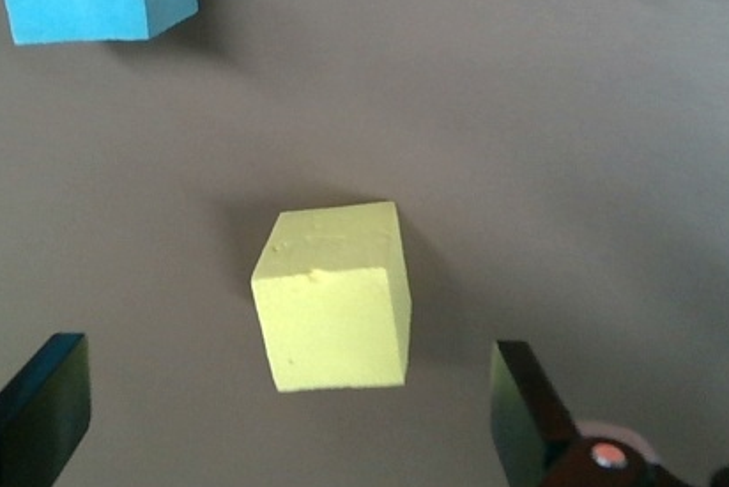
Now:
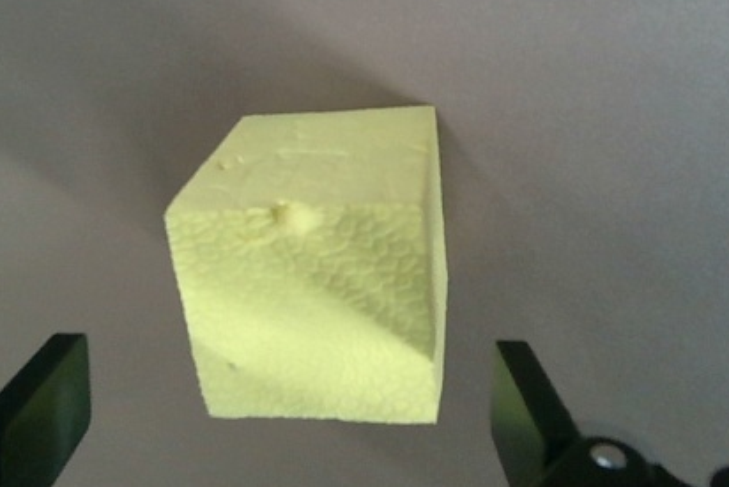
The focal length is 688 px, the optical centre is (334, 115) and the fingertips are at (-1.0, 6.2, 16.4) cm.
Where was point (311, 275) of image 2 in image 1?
[330, 309]
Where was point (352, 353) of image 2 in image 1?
[356, 350]
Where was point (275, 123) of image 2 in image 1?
[300, 216]
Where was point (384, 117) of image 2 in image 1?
[364, 211]
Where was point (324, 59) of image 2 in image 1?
[326, 178]
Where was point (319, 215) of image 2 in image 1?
[332, 276]
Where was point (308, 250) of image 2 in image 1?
[328, 296]
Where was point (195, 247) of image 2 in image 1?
[267, 297]
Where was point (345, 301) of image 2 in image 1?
[349, 322]
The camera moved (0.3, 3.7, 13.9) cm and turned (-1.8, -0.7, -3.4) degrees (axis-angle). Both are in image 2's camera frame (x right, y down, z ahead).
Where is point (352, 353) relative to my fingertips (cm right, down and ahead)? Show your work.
In image 1: (356, 350)
Lens distortion: small, but the parallax is too slight for a reliable depth
Estimated depth ~ 15.5 cm
Right of the camera = (x - centre x) * depth / focal length = (352 - 334) * 15.5 / 688 = 0.4 cm
Down from the camera = (y - centre y) * depth / focal length = (353 - 115) * 15.5 / 688 = 5.4 cm
From the fingertips = (right, down, depth) - fingertips = (0.4, 5.4, 15.5) - (-1.0, 6.2, 16.4) = (1.4, -0.8, -0.9) cm
Between the fingers? yes
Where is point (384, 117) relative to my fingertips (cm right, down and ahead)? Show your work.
In image 1: (364, 211)
Lens distortion: small
Corrected for the turn = (364, 211) rotated by (1.8, 0.7, 3.4) degrees = (367, 191)
Disparity in y = 191 - 117 = 74 px
Pixels from centre = 191 - 115 = 76 px
Depth = (focal length * move down - pixels from centre * move ahead) / disparity = (688 * 3.7 - 76 * 13.9) / 74 = (2545.6 - 1056.4) / 74 = 1489.2 / 74 = 20.1 cm
Right of the camera = (x - centre x) * depth / focal length = (384 - 334) * 20.1 / 688 = 1.5 cm
Down from the camera = (y - centre y) * depth / focal length = (117 - 115) * 20.1 / 688 = 0.1 cm
From the fingertips = (right, down, depth) - fingertips = (1.5, 0.1, 20.1) - (-1.0, 6.2, 16.4) = (2.5, -6.1, 3.7) cm
Between the fingers? no
